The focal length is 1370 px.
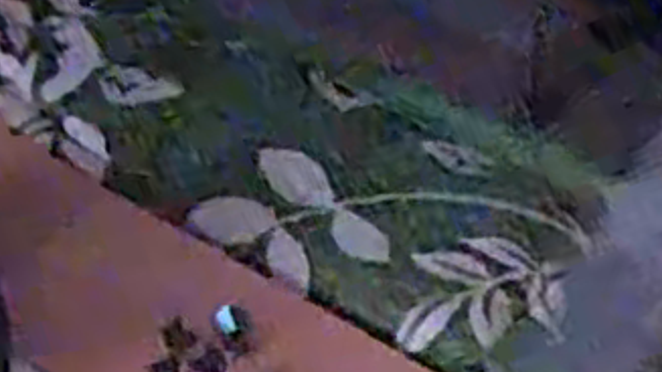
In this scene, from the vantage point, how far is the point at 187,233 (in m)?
0.426

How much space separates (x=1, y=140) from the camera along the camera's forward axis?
45.8 centimetres

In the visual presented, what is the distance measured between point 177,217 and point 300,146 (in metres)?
0.047

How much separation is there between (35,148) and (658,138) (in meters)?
0.206

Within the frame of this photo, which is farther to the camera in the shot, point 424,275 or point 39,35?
point 39,35

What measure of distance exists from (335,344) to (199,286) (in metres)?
0.045

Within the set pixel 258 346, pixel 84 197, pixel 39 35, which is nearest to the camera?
pixel 258 346

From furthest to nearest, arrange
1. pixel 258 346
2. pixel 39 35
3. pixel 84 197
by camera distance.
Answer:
pixel 39 35 > pixel 84 197 > pixel 258 346

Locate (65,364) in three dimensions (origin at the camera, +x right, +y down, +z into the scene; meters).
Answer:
(-0.073, 0.049, 0.379)

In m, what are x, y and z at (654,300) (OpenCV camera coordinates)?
(0.097, 0.034, 0.408)

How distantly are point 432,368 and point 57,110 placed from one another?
16.6cm

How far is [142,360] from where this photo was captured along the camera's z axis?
38.4 centimetres

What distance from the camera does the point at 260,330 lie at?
0.396 meters

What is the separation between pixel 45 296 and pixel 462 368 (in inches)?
4.75

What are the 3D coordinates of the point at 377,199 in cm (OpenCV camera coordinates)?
(1.5, 0.4, 43.3)

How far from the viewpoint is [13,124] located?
1.528ft

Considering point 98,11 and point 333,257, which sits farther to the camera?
point 98,11

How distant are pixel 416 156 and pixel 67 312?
0.410ft

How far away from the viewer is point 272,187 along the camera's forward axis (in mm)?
437

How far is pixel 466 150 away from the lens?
0.451 meters

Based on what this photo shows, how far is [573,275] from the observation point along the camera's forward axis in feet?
1.355

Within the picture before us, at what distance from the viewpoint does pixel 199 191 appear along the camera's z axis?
438 millimetres

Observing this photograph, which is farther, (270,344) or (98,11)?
(98,11)
